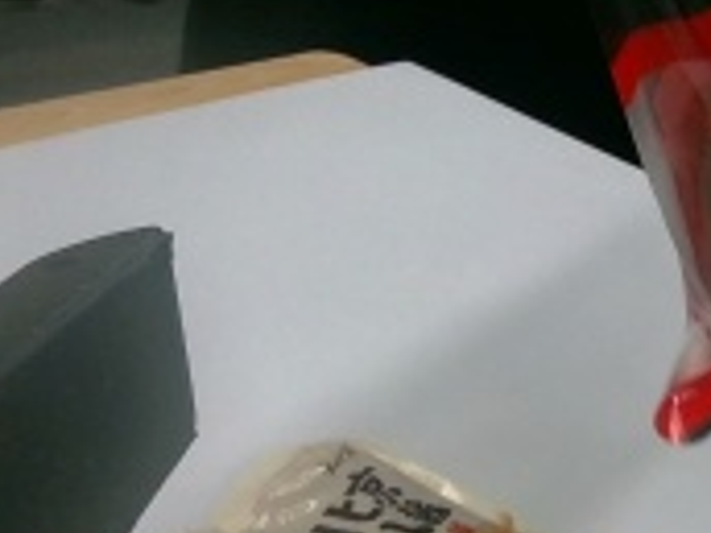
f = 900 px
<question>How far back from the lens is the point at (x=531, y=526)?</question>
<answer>~12.3 inches</answer>
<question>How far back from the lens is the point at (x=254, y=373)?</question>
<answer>~14.5 inches</answer>
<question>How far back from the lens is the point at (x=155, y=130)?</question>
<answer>~21.2 inches</answer>
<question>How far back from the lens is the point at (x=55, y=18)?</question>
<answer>~95.6 inches</answer>
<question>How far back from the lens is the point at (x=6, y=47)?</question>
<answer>~87.4 inches</answer>
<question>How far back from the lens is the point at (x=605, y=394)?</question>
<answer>~15.2 inches</answer>
